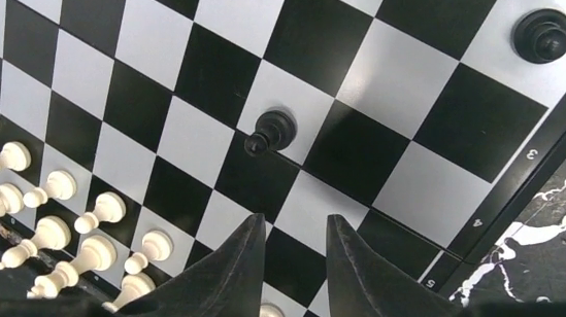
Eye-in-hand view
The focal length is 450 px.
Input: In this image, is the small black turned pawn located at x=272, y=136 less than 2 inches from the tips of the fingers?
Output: Yes
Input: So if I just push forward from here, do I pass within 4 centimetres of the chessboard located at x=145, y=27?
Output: No
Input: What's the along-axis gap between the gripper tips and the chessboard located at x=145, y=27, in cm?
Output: 8 centimetres
